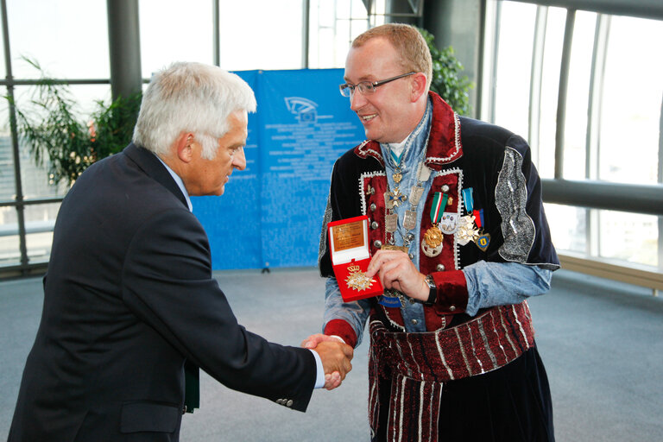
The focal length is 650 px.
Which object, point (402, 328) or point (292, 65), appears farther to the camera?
point (292, 65)

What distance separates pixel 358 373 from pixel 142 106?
3.61 metres

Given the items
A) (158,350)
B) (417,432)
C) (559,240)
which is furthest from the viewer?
(559,240)

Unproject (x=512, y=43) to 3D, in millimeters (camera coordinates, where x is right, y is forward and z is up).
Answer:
(2515, 9016, 2467)

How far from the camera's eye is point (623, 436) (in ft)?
12.9

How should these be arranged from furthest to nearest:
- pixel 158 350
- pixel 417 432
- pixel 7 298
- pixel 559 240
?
pixel 559 240, pixel 7 298, pixel 417 432, pixel 158 350

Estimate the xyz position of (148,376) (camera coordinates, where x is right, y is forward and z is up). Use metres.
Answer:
(-0.46, 1.62, -0.39)

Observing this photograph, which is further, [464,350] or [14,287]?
[14,287]

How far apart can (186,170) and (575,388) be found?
381cm

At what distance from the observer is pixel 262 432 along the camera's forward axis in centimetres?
401

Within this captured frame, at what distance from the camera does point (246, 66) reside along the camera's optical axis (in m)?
8.88

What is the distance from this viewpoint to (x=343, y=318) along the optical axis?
2205mm

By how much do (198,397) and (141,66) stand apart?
22.6 ft

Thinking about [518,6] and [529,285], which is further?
[518,6]

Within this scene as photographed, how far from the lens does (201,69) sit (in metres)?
1.80

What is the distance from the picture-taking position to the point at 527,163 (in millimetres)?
1913

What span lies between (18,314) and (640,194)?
6371 mm

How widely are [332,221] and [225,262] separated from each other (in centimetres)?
572

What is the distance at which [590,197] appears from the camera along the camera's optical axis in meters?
7.31

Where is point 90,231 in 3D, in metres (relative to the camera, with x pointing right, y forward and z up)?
(-0.59, 1.58, -0.03)

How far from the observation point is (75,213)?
64.4 inches

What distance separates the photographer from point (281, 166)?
25.2 ft

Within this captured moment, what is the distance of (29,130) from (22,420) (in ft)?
21.4
